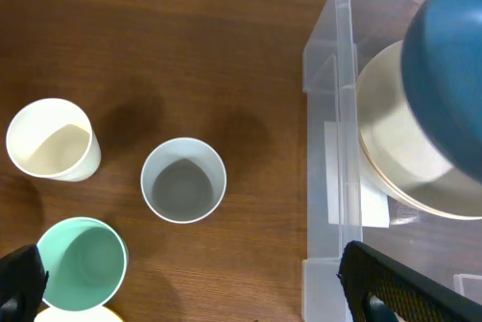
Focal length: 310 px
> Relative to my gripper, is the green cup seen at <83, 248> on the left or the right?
Left.
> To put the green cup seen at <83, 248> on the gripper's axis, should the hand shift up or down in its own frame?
Down.
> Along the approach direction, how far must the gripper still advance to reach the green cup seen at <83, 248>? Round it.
Approx. 7 inches.
